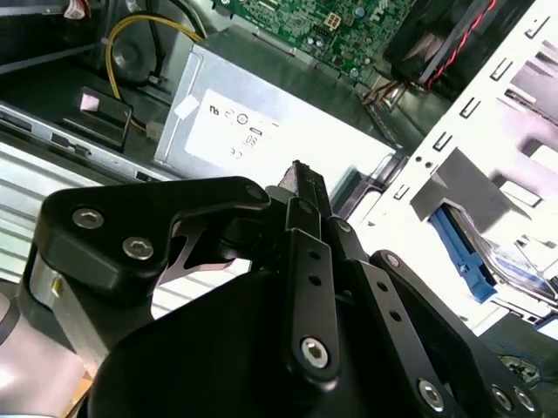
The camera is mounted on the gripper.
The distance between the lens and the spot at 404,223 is 16.8 inches.
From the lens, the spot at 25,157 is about 15.7 inches away.
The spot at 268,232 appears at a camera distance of 4.5 inches.
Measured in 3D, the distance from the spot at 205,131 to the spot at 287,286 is 6.0 inches.
